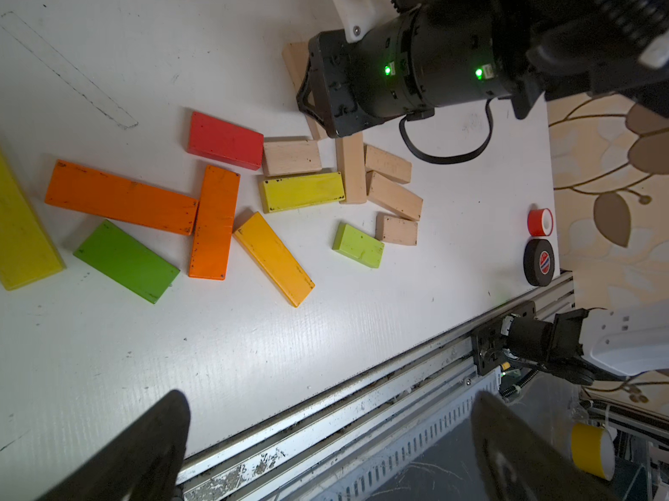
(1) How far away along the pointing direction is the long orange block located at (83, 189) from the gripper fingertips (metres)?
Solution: The forward distance from the fingertips along the tool axis to the long orange block located at (83, 189) is 0.127 m.
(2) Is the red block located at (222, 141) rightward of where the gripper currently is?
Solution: no
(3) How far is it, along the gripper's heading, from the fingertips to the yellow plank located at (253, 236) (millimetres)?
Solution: The forward offset of the yellow plank located at (253, 236) from the gripper's fingertips along the gripper's pointing direction is 168 mm.
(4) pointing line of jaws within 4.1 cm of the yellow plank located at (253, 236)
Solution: no
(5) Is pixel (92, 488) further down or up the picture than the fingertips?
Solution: In the picture, pixel (92, 488) appears further down.
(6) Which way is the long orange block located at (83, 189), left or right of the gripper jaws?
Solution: For alignment with the long orange block located at (83, 189), the direction of travel is left.
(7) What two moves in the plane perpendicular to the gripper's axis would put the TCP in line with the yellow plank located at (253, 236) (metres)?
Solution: The sideways and vertical offset from the gripper's axis to the yellow plank located at (253, 236) is 0.068 m to the left and 0.020 m down.
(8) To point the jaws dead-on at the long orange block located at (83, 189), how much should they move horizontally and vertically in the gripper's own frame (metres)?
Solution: In the gripper frame, pointing the fingers straight at the long orange block located at (83, 189) calls for a shift of 0.168 m to the left and 0.032 m up.
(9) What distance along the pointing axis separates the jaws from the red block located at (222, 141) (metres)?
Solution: Looking down the gripper's axis, the fingertips are behind the red block located at (222, 141) by 0.191 m.
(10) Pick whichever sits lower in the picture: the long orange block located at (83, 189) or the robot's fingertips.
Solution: The robot's fingertips are lower in the picture.
